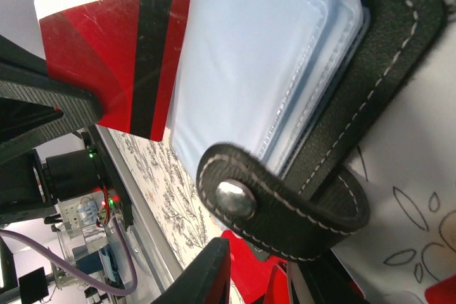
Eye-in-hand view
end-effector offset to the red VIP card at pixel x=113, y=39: 6.3 centimeters to the left, then 6.7 centimeters up, then 4.9 centimeters forward
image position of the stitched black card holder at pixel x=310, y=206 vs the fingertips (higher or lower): Higher
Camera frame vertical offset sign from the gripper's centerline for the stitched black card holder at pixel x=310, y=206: Up
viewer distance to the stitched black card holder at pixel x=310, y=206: 5.7 centimeters
